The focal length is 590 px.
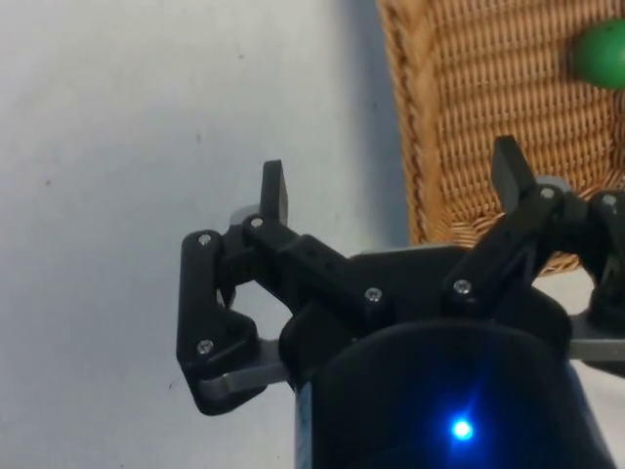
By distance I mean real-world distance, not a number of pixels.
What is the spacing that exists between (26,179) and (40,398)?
224 mm

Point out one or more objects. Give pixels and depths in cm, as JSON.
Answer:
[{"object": "basket", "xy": [459, 117], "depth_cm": 41.4}, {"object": "ball", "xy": [601, 54], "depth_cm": 35.5}]

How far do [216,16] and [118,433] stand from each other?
0.40 m

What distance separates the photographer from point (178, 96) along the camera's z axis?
0.40m

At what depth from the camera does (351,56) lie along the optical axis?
39.7 cm

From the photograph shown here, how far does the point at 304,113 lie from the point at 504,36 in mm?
139

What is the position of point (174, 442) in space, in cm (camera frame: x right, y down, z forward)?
(-13.9, 19.5, 59.2)

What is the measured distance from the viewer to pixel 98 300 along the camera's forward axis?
1.605ft

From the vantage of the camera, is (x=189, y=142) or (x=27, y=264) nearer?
(x=189, y=142)

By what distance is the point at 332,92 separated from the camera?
41.0cm

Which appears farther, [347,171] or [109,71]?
[347,171]

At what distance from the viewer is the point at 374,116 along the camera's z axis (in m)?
0.42

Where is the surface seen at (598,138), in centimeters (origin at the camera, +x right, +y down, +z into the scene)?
(20.4, -7.7, 43.0)

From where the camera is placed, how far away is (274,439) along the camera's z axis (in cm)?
60.2

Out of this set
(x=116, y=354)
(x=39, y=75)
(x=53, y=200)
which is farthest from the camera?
(x=116, y=354)

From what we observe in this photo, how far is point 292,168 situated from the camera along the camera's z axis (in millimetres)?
439

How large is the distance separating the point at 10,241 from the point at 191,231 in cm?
13.5

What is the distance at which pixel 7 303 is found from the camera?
19.04 inches
